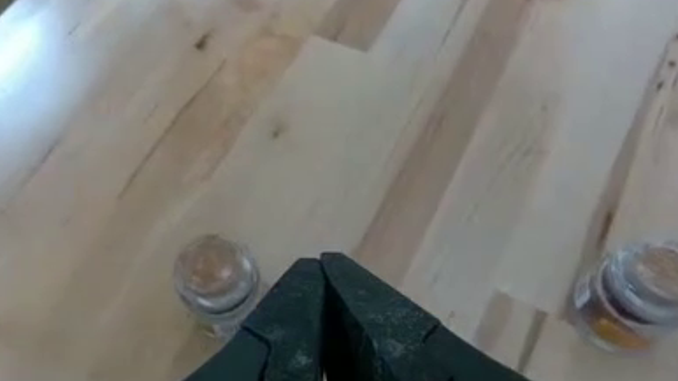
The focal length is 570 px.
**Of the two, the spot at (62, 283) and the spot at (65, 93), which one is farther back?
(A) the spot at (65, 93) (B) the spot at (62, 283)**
A

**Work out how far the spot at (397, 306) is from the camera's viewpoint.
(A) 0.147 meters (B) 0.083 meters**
B

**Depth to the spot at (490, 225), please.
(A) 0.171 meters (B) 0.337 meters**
B

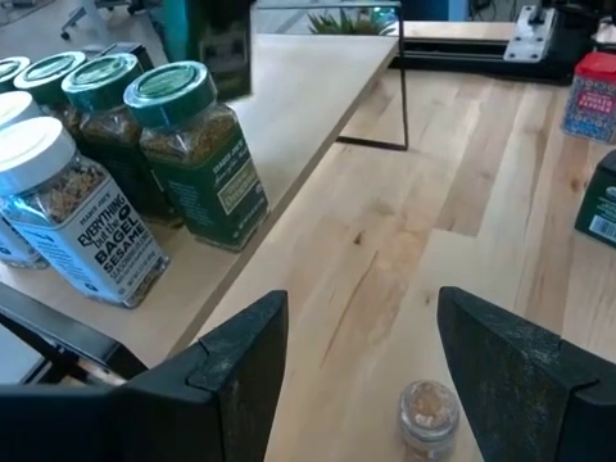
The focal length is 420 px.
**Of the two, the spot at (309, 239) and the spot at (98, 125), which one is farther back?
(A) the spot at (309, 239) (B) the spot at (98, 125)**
A

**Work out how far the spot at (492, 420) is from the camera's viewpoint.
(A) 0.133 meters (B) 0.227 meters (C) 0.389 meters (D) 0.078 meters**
D

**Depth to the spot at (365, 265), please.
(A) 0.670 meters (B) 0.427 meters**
B

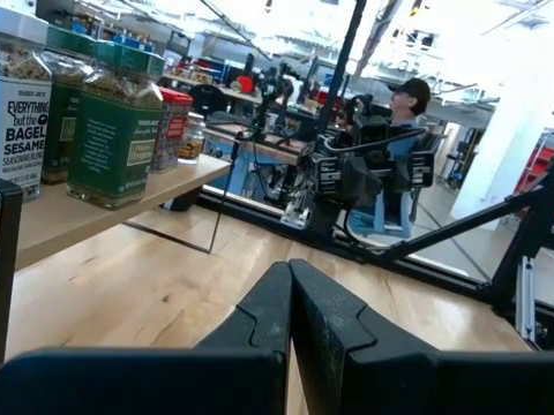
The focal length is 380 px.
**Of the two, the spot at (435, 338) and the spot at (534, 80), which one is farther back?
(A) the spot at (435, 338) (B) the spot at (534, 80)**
B

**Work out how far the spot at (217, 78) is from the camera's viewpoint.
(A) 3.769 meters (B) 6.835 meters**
A

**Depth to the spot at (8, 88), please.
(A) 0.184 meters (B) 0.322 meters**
A

